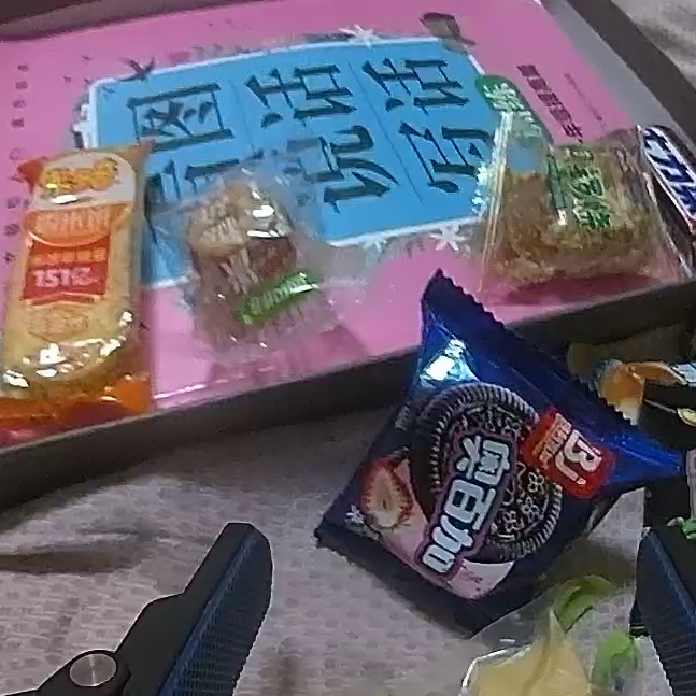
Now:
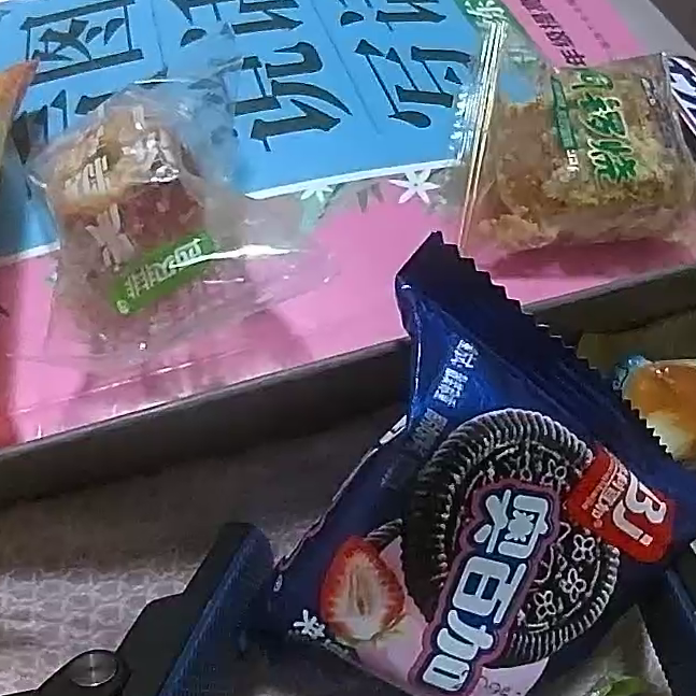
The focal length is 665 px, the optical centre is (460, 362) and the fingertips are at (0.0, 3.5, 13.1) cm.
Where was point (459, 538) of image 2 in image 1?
[446, 465]
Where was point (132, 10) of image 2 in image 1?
[219, 95]
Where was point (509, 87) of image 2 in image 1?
[516, 162]
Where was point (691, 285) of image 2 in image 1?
[655, 305]
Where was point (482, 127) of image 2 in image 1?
[496, 193]
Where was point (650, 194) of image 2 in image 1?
[622, 239]
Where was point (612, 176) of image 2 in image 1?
[593, 227]
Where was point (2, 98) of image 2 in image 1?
[137, 167]
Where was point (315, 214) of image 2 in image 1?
[375, 259]
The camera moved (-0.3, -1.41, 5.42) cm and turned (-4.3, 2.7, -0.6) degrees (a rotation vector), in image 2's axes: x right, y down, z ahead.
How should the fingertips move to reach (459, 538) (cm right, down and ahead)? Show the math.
Same point in image 1: (446, 465)
Lens distortion: small
With the camera's turn undone = (446, 465) rotated by (4.3, -2.7, 0.6) degrees = (414, 414)
Parallax in y = 414 - 538 = -124 px
Pixels from centre = 414 - 362 = 52 px
Depth = (focal length × move down - pixels from centre × move ahead) / parallax = (665 × (-1.41) - 52 × 5.42) / (-124) = (-937.65 - 281.84) / (-124) = -1219.49 / (-124) = 9.8 cm
Right of the camera = (x - centre x) × depth / focal length = (459 - 460) × 9.8 / 665 = 0.0 cm
Down from the camera = (y - centre y) × depth / focal length = (538 - 362) × 9.8 / 665 = 2.6 cm
Offset = (right, down, depth) - fingertips = (0.0, 2.6, 9.8) - (0.0, 3.5, 13.1) = (0.0, -0.9, -3.3) cm
Is that point where the fingertips would close? maybe
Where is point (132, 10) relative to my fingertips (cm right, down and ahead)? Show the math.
Same point in image 1: (219, 95)
Lens distortion: too large to triangulate
Depth by eye ≈ 16.6 cm
Right of the camera ≈ -10.1 cm
Down from the camera ≈ -10.9 cm
Offset = (right, down, depth) - fingertips = (-10.1, -10.9, 16.6) - (0.0, 3.5, 13.1) = (-10.1, -14.4, 3.5) cm
Is that point where the fingertips would close? no
